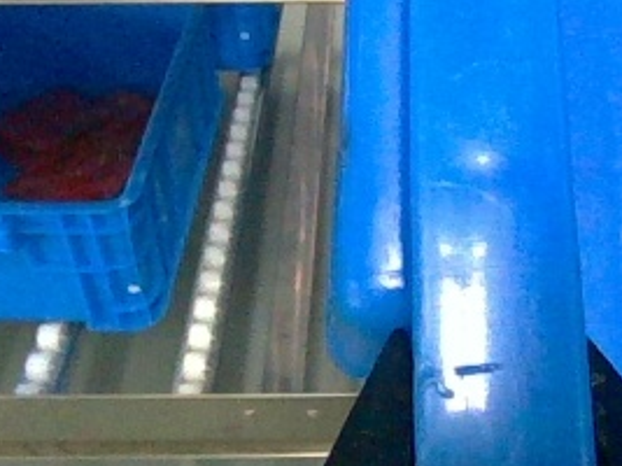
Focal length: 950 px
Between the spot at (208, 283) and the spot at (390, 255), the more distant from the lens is the spot at (208, 283).
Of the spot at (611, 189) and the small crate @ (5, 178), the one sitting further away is the small crate @ (5, 178).
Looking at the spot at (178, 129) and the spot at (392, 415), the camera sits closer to the spot at (392, 415).
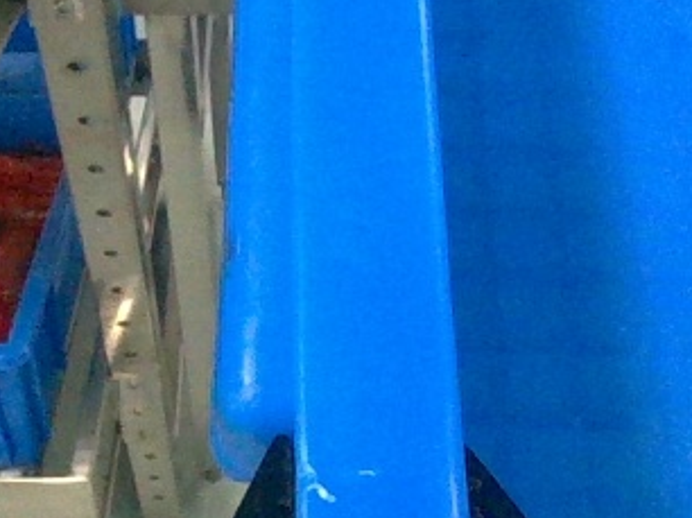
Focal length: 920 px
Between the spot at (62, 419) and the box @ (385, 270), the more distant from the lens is the spot at (62, 419).
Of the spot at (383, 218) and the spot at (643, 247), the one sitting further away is the spot at (643, 247).
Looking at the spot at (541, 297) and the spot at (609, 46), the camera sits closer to the spot at (541, 297).
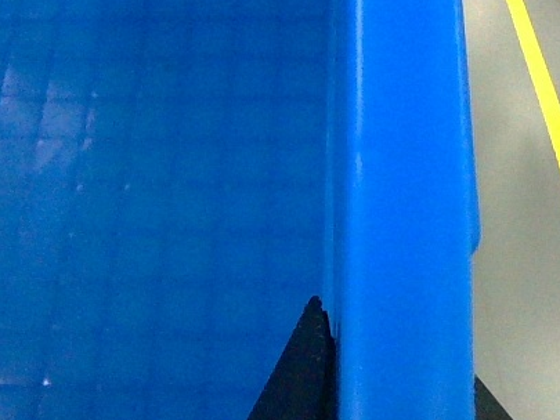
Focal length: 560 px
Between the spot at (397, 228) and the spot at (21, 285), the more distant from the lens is the spot at (21, 285).
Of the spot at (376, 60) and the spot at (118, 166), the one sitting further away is the spot at (118, 166).
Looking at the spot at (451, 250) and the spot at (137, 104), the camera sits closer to the spot at (451, 250).
